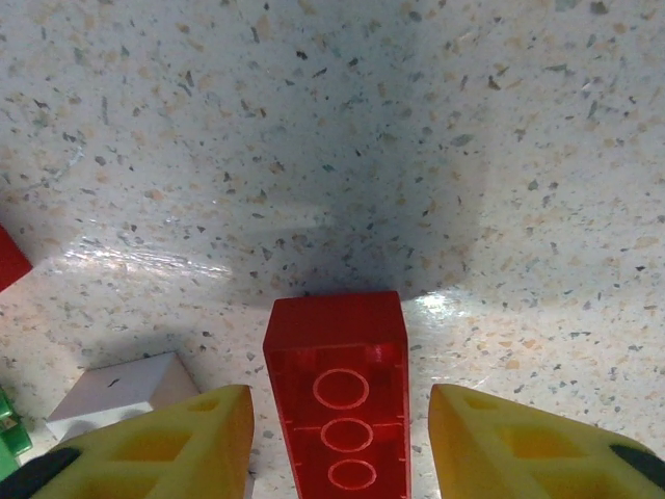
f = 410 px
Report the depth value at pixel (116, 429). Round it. Pixel (116, 429) sits about 7 centimeters away.
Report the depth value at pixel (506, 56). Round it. Pixel (506, 56) sits about 8 centimeters away.
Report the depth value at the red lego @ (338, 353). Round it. The red lego @ (338, 353) sits about 9 centimeters away.
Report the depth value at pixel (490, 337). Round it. Pixel (490, 337) sits about 11 centimeters away.
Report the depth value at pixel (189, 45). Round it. Pixel (189, 45) sits about 8 centimeters away.
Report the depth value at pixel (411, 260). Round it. Pixel (411, 260) sits about 10 centimeters away.
